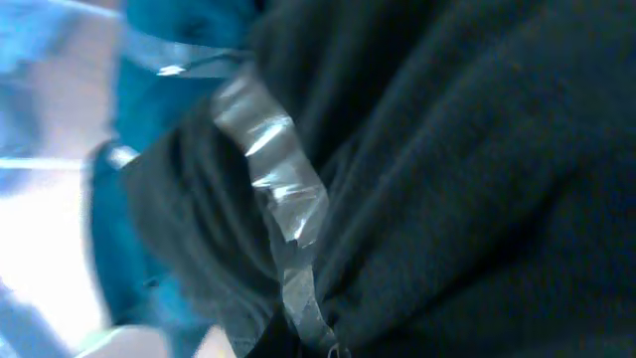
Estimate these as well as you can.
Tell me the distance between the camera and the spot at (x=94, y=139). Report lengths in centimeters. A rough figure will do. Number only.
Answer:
28
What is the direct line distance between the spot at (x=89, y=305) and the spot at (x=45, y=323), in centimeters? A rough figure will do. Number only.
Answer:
10
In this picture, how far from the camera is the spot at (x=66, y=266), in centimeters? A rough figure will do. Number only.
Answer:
33
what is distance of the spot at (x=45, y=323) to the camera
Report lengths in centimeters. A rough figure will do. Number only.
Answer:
36
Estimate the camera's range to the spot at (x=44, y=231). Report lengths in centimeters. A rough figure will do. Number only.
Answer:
34
